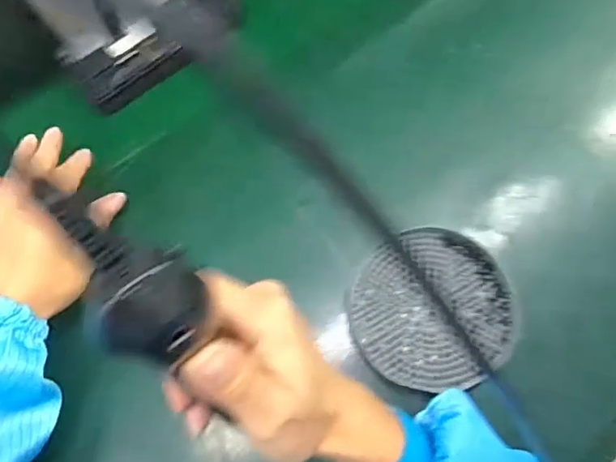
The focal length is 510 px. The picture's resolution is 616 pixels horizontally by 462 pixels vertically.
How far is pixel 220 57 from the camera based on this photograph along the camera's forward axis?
17.38 inches

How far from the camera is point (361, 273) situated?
1.208 ft

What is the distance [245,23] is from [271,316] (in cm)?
30.6

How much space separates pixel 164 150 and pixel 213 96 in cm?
6.4

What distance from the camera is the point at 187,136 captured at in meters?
0.45

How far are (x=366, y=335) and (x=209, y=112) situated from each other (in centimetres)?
23.8

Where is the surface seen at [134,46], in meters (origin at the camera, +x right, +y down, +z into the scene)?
(-0.146, -0.155, 0.426)

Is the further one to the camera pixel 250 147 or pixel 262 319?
pixel 250 147

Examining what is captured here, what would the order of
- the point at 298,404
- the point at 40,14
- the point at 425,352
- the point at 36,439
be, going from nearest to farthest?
the point at 298,404
the point at 36,439
the point at 425,352
the point at 40,14

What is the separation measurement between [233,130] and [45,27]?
0.594 ft

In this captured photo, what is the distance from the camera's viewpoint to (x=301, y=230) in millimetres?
483

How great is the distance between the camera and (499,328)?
1.158 ft

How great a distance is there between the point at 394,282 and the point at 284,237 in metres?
0.14

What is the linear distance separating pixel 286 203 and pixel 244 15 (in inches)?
6.63

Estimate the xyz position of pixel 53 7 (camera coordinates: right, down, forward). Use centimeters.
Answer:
(-21.9, -19.2, 43.7)

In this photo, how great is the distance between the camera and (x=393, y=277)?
1.210ft

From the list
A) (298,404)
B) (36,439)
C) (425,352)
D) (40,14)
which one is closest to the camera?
(298,404)

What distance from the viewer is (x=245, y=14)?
0.44 metres

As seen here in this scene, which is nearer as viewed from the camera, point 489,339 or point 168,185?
point 489,339

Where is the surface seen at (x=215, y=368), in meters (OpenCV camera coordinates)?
(-0.034, 0.050, 0.185)

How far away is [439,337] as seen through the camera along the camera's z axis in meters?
0.35

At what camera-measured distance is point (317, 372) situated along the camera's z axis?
9.39 inches

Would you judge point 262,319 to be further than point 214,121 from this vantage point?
No
